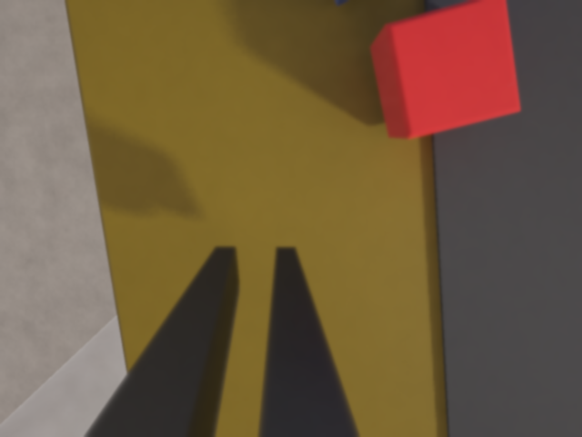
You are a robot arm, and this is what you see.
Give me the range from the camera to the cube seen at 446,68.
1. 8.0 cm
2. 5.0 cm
1
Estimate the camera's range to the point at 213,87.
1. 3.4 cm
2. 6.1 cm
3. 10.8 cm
3
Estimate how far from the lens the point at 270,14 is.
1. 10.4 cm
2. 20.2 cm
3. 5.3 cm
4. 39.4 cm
1
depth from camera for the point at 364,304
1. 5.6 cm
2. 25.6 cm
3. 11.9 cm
3
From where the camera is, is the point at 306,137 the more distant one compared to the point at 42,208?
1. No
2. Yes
1
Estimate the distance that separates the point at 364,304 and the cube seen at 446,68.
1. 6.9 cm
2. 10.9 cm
1
